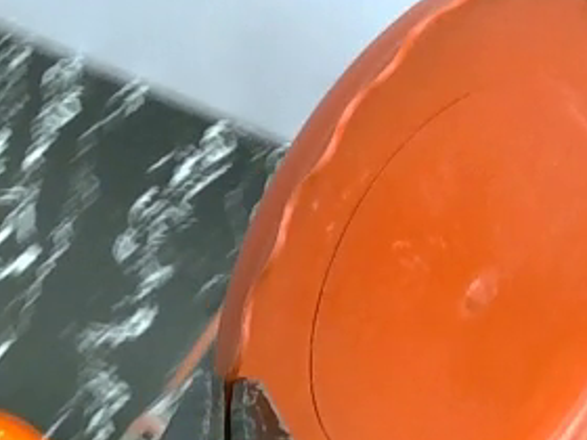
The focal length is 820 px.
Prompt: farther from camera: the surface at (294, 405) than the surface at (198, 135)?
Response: no

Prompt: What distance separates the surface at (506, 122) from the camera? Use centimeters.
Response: The surface at (506, 122) appears at a camera distance of 19.1 centimeters.

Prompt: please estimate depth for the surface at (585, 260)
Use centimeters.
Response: The distance from the camera to the surface at (585, 260) is 22.8 centimeters.

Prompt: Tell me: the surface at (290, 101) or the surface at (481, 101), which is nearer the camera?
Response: Looking at the surface at (290, 101) and the surface at (481, 101), what sits nearer the lens is the surface at (481, 101).

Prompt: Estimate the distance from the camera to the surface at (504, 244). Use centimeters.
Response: The surface at (504, 244) lies at roughly 20.6 centimeters from the camera.

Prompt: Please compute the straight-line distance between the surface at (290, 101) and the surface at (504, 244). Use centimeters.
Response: The Euclidean distance from the surface at (290, 101) to the surface at (504, 244) measures 62.8 centimeters.

